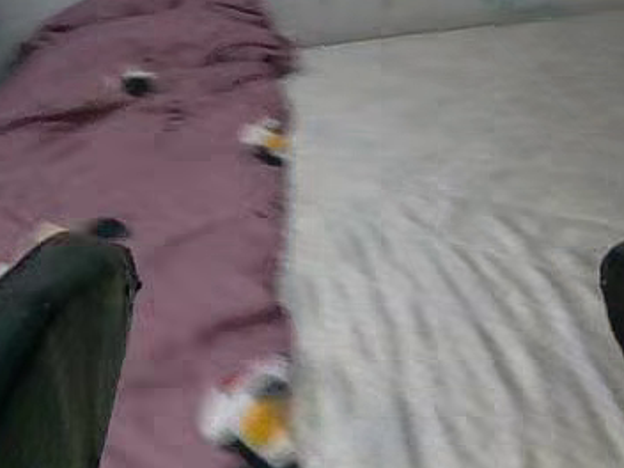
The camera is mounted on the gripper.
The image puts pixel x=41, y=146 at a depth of 947mm.
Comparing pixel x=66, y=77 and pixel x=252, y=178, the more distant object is pixel x=66, y=77.
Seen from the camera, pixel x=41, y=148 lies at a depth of 943mm.
